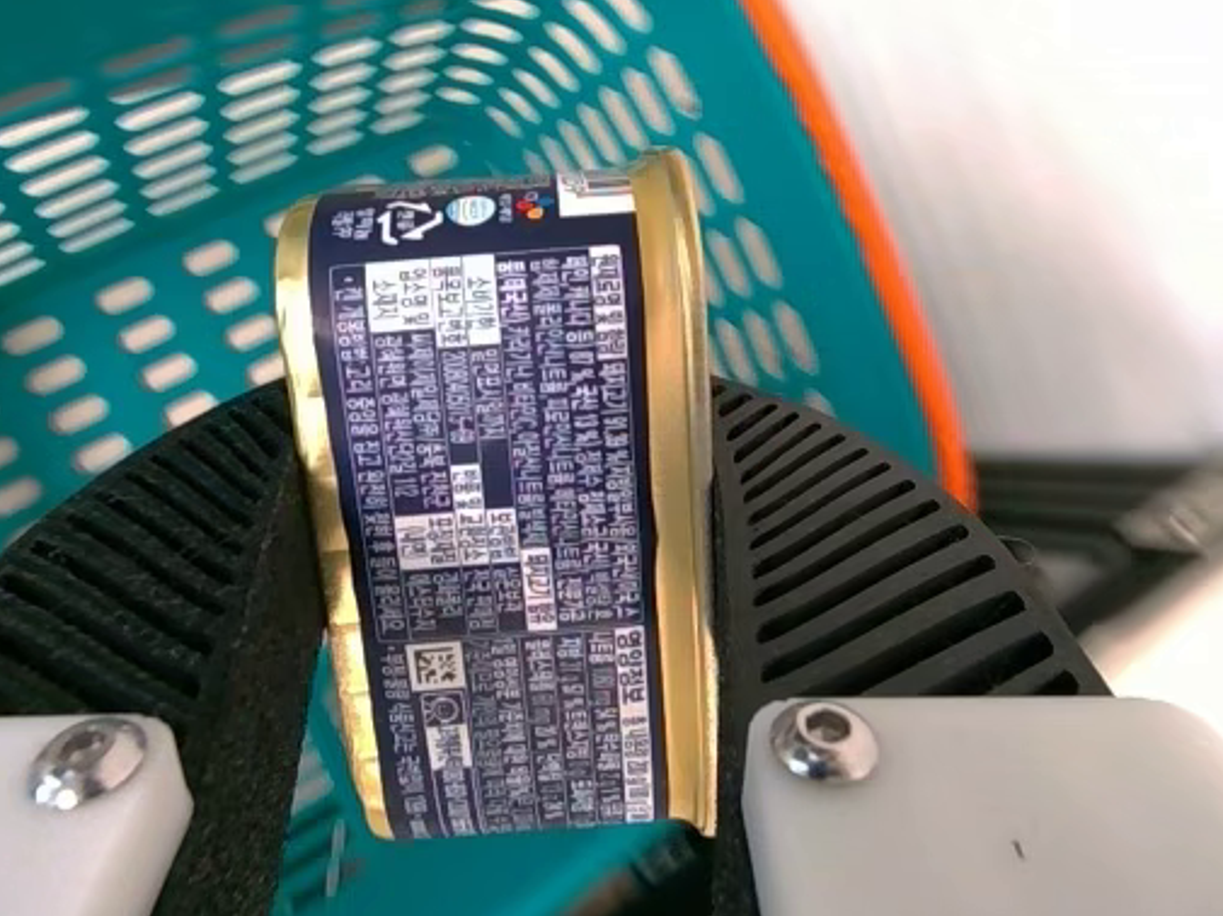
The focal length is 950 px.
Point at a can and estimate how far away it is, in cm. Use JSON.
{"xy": [495, 338], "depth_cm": 10.9}
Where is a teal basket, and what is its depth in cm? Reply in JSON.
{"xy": [73, 112], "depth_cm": 26.9}
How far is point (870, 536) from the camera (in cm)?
9.6
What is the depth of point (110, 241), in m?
0.361
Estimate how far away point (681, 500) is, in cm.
11.4
